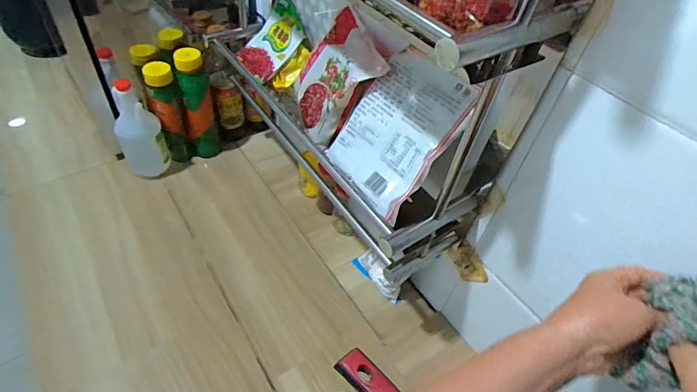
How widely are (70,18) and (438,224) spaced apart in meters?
0.735

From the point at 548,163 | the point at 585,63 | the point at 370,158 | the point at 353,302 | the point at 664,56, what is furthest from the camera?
the point at 353,302

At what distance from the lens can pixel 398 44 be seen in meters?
0.561

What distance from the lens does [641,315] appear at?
1.000 ft

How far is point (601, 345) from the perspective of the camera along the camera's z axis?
305 millimetres

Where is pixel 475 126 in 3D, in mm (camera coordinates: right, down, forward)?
(125, -68, 412)

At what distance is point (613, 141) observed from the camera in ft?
1.274

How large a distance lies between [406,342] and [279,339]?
0.699 feet

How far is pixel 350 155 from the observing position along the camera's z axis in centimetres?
58.0

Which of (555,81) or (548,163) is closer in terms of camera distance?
(555,81)

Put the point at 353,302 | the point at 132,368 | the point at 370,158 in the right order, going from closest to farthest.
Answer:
1. the point at 370,158
2. the point at 132,368
3. the point at 353,302

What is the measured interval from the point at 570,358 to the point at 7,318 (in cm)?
150.9

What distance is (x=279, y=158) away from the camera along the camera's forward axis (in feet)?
3.115

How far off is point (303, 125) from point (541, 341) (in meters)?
0.447

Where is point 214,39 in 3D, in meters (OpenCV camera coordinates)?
(-0.252, -0.293, 0.772)

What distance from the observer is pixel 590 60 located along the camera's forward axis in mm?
376

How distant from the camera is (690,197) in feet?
1.221

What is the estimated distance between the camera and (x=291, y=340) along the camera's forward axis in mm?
692

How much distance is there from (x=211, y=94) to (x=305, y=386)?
2.020 ft

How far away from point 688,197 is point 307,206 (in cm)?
64.2

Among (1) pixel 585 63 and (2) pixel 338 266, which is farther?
(2) pixel 338 266

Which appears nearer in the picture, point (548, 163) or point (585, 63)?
point (585, 63)

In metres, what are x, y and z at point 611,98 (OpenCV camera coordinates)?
(0.235, -0.087, 0.375)
